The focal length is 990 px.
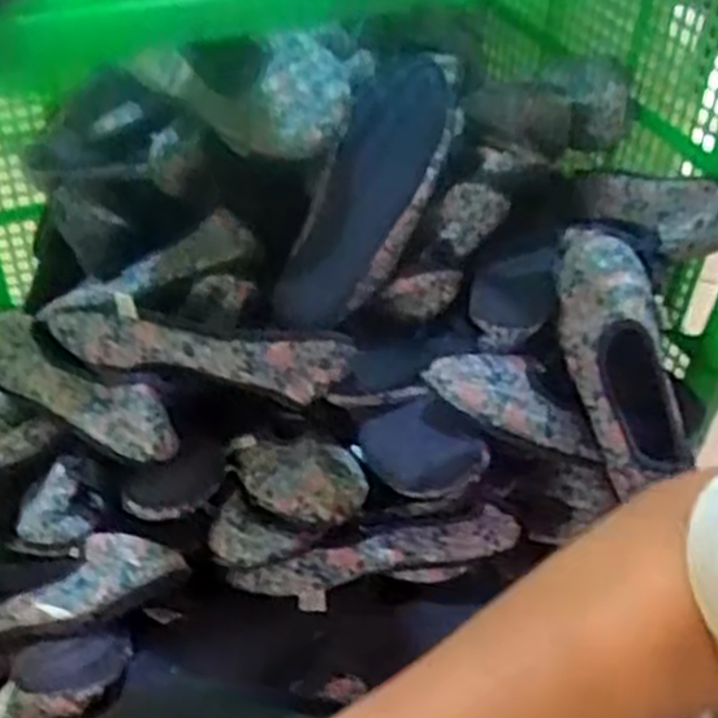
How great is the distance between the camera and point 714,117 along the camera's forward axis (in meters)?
0.912

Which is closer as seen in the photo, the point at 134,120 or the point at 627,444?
the point at 627,444

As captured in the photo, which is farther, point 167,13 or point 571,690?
point 167,13

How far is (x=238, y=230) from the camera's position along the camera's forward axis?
3.385 feet

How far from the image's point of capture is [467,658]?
0.369 m

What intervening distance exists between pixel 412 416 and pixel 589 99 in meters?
0.364

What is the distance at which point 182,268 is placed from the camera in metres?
1.036

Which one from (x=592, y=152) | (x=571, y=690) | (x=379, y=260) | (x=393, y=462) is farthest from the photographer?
(x=592, y=152)

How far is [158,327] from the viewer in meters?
0.846

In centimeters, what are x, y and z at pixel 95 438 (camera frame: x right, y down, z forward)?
(-22.4, 6.9, 82.9)

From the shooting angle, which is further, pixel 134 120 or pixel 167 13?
pixel 134 120

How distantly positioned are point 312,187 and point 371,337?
0.152 m

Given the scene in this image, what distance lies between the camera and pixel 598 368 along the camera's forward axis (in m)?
0.867

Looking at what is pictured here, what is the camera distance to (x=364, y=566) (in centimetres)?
83.3

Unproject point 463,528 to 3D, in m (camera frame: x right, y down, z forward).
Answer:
(0.091, 0.149, 0.849)

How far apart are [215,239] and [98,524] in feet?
1.146

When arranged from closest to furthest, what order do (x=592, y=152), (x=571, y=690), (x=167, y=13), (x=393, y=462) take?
(x=571, y=690), (x=167, y=13), (x=393, y=462), (x=592, y=152)

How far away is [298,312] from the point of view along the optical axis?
0.970m

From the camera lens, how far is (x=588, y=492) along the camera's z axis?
901 mm

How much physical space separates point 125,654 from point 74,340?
29.7 centimetres

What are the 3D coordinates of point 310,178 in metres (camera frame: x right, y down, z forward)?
(-0.046, -0.164, 0.942)

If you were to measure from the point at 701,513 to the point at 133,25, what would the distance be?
46.4 cm

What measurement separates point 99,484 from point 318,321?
276mm
